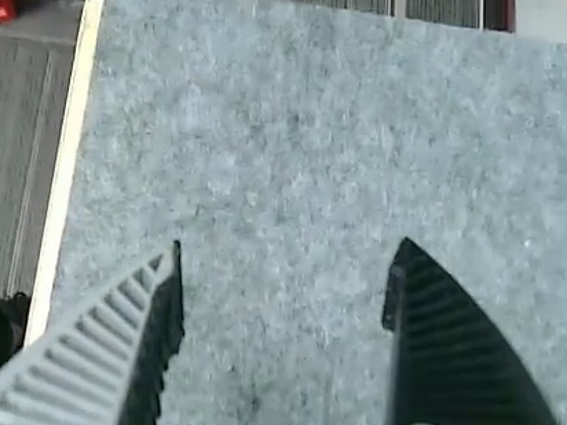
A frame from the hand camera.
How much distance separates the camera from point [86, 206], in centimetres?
Around 23.2 cm.

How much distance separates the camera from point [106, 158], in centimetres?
Around 23.7 cm.

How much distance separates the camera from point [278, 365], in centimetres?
Around 23.4 cm.

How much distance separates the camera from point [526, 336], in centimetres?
Around 25.0 cm.

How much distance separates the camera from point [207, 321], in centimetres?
Around 23.2 cm.

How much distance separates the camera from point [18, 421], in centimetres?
Around 8.5 cm.

